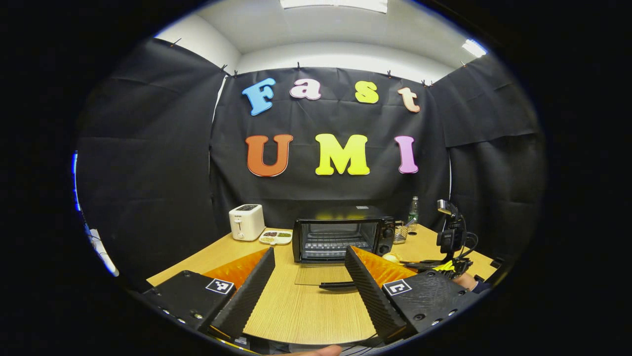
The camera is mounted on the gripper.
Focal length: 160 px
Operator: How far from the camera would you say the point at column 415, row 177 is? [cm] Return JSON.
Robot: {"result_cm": 91.2}
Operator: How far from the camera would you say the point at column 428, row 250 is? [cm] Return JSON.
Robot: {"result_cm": 46.2}
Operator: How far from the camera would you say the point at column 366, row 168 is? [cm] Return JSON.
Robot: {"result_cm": 96.4}
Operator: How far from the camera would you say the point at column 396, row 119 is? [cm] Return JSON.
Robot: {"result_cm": 94.5}
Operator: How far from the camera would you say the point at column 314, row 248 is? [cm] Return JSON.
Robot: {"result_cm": 51.3}
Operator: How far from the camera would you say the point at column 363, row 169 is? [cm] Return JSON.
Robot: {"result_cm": 96.3}
